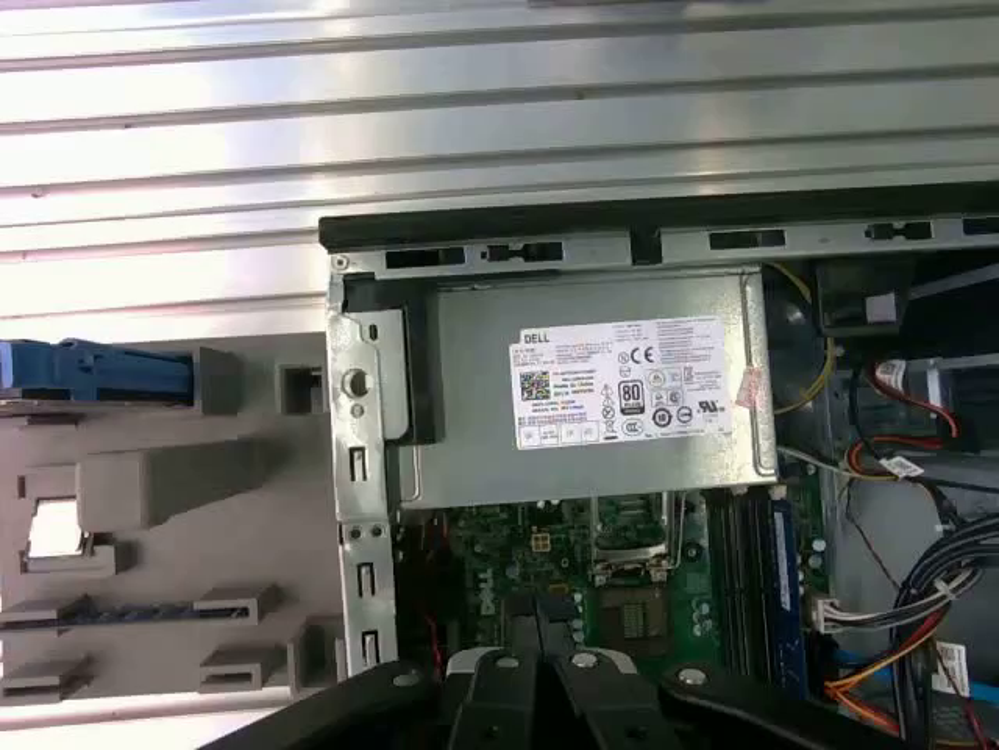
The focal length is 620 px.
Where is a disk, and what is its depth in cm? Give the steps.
Location: (94, 369)
Endpoints: (96, 400), (98, 343)
Size in the image = √((98 - 96)² + (400 - 343)²) = 57 px
Actual size ≈ 2.3 cm
Distance from the camera = focal length · actual size / size in the image = 620 · 2.3 / 57 = 25.0 cm
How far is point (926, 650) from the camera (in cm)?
31.1
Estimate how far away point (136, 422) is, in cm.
36.4
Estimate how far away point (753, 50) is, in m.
0.391
